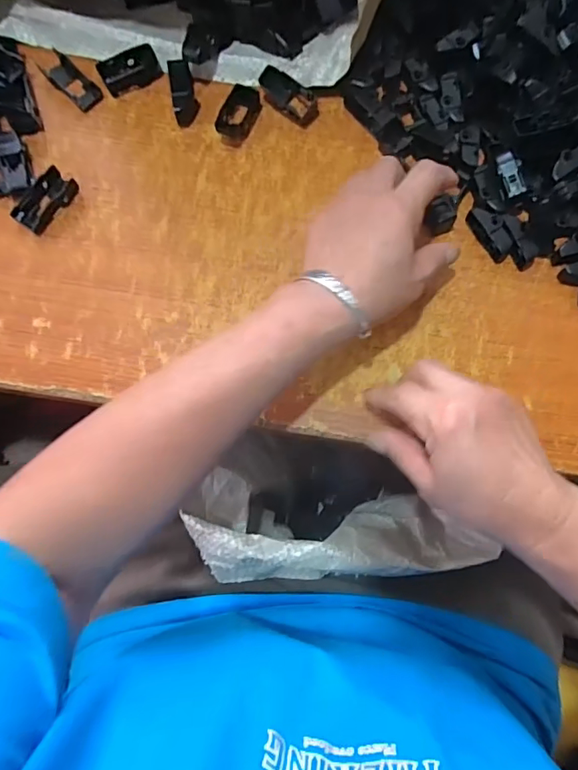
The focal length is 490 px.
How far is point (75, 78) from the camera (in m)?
0.418
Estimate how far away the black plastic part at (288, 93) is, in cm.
42.6
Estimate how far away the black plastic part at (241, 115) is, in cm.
41.8
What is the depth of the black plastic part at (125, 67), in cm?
42.8
